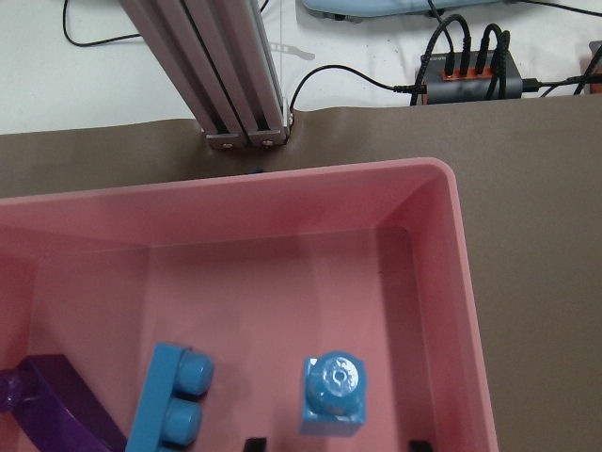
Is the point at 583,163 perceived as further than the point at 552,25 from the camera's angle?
No

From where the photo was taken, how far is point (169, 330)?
0.329 m

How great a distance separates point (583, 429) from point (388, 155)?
0.760 ft

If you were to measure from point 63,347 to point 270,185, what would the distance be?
21.7 centimetres

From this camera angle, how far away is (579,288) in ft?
1.009

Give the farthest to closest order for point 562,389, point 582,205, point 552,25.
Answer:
point 552,25, point 582,205, point 562,389

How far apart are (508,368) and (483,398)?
10.6 cm

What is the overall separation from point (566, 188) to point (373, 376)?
20.2 centimetres

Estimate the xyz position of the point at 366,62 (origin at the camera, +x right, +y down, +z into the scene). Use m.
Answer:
(0.074, -0.186, 0.501)

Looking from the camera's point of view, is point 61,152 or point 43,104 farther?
point 43,104

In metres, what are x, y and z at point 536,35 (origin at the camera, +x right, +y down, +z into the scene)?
(0.264, -0.213, 0.488)

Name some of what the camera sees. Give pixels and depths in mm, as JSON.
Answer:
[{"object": "tiny blue cube", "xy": [335, 400], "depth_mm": 198}]

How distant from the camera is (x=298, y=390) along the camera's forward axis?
12.10 inches

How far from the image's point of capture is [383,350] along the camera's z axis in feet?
1.012

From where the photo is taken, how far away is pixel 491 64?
44.1 centimetres

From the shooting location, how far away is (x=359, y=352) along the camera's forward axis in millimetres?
310

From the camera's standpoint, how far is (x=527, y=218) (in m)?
0.325

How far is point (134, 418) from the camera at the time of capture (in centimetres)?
28.5
